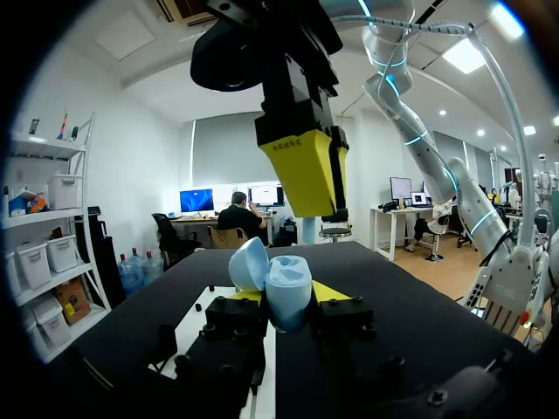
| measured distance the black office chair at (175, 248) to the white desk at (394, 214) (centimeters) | 274.9 |
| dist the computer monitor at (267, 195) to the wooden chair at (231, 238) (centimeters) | 117.5 |
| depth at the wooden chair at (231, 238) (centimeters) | 160.5 |
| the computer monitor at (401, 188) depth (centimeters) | 238.1 |
